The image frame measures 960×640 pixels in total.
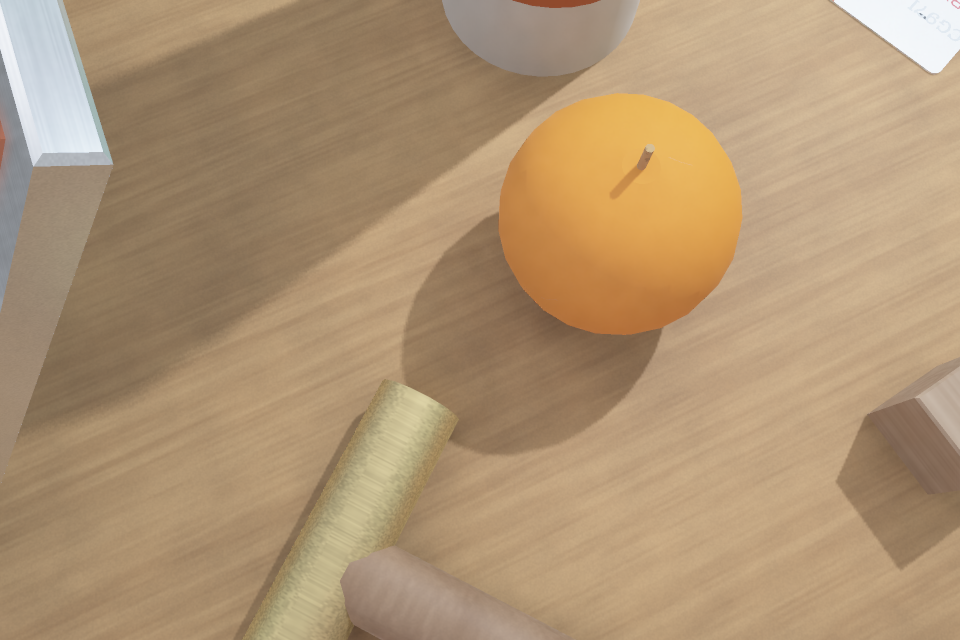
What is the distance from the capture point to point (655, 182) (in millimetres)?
222

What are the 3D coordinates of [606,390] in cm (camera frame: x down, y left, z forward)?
(2.4, -4.2, 27.5)

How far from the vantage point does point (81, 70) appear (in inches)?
3.67

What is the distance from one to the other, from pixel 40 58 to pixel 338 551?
0.171 meters

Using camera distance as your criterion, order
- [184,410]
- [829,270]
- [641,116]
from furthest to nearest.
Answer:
[829,270] > [184,410] > [641,116]

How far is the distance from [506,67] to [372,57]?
5.0 centimetres

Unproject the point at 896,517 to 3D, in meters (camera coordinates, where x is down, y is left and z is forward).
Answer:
(0.064, -0.135, 0.267)

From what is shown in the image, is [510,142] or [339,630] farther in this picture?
[510,142]

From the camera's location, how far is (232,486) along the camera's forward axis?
263 millimetres

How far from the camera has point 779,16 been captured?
31.9cm

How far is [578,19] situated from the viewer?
0.909 feet

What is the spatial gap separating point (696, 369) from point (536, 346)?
0.055 metres

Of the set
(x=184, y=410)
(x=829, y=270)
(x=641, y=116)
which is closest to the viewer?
(x=641, y=116)

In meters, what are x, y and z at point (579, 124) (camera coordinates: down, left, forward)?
(-0.055, -0.028, 0.232)

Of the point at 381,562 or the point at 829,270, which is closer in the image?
the point at 381,562

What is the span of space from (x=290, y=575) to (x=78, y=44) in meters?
0.211

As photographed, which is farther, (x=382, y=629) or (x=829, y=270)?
(x=829, y=270)

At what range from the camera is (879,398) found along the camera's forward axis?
0.278 m

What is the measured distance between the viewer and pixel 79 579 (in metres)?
0.254

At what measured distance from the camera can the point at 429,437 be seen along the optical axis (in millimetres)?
246

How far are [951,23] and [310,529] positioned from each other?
0.301 meters

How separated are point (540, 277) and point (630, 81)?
11.1cm

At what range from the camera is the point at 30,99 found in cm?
8.8
